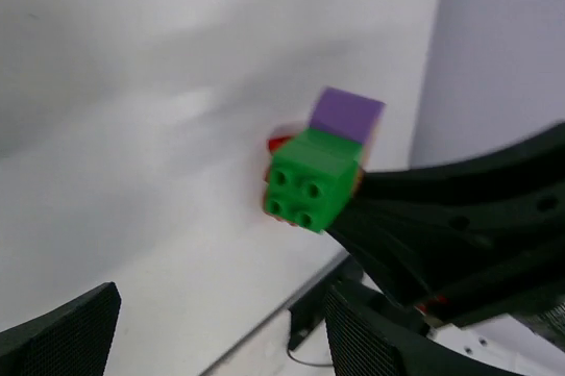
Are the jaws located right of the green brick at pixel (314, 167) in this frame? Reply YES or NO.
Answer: NO.
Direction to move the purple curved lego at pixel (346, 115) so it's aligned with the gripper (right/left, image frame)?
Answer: Left.
